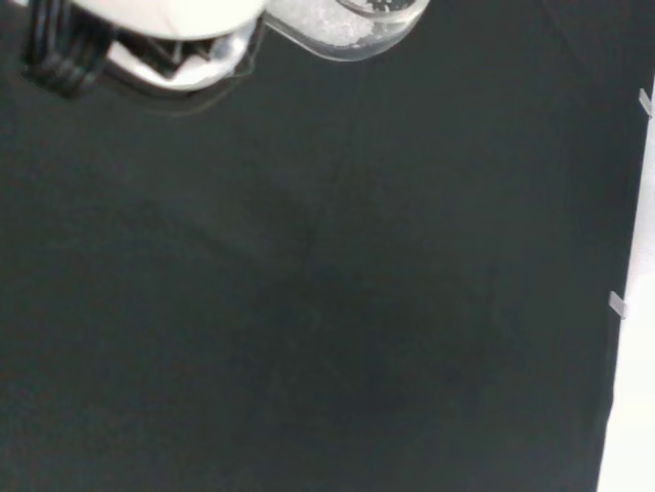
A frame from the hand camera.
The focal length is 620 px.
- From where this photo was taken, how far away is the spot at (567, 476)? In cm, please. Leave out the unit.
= 66.1
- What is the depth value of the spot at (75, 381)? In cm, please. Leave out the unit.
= 30.9
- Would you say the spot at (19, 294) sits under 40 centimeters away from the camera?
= Yes.
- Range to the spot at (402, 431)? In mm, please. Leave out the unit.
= 480
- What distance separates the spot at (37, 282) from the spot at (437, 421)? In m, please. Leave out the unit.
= 0.334
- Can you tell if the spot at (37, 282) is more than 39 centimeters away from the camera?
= No.
